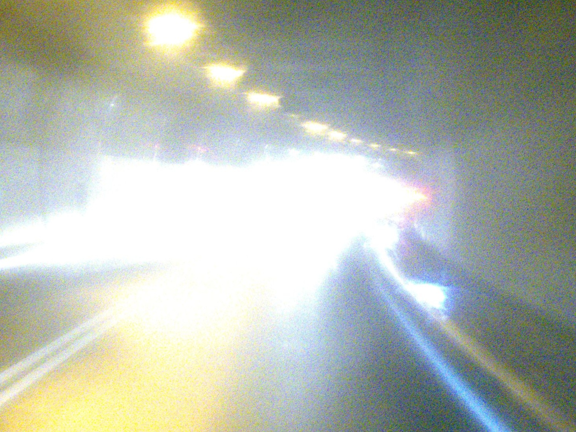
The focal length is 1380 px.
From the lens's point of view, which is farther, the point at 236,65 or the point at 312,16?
the point at 236,65

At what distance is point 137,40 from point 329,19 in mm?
6115

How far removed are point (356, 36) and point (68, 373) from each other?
2087cm

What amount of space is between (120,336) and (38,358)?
1.54 m

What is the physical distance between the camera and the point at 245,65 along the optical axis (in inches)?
1510

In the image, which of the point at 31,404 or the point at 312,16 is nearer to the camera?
the point at 31,404

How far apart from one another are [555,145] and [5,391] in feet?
29.8

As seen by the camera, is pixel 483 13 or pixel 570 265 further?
pixel 483 13

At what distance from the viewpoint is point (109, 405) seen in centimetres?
940

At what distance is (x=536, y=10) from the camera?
16.7 meters

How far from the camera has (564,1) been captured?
1502 cm

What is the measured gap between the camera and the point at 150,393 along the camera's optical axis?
10108mm

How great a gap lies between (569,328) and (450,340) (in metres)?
1.20

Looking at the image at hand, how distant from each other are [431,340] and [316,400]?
412 centimetres

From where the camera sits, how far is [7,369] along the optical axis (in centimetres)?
1111

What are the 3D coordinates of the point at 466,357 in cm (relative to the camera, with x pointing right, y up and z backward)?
(150, -118, -1158)

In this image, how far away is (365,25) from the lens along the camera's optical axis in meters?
29.5

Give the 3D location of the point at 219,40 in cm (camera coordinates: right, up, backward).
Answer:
(-158, 399, -3156)

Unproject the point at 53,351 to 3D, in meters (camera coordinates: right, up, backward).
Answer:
(-2.14, -1.23, -12.57)

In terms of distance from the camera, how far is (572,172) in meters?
15.4

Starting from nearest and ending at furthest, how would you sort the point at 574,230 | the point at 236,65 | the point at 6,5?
the point at 574,230 < the point at 6,5 < the point at 236,65

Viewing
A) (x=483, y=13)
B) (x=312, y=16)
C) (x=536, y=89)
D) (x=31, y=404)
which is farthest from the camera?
(x=312, y=16)

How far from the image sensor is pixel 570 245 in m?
15.1
